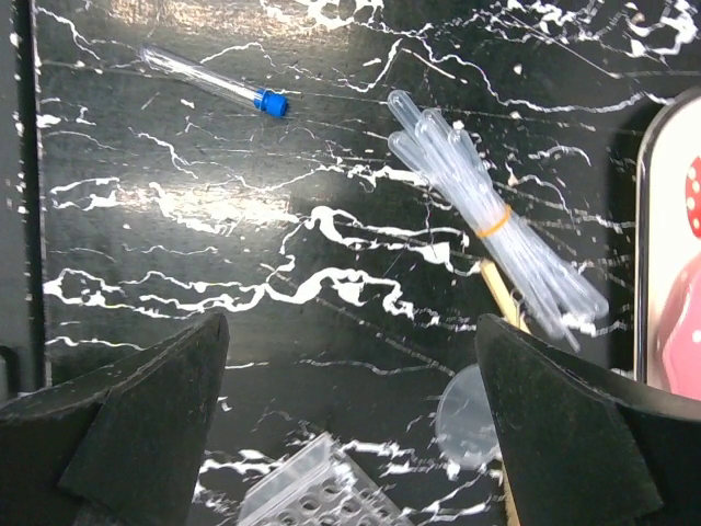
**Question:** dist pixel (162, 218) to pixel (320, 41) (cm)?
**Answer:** Approximately 14.6 cm.

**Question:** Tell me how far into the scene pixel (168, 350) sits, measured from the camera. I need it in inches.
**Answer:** Maybe 4.2 in.

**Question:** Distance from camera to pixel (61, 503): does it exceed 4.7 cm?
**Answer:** Yes.

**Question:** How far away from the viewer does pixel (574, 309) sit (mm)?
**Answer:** I'd say 261 mm.

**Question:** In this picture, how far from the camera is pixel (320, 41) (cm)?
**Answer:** Around 25.4 cm.

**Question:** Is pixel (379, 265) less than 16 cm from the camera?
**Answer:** No.

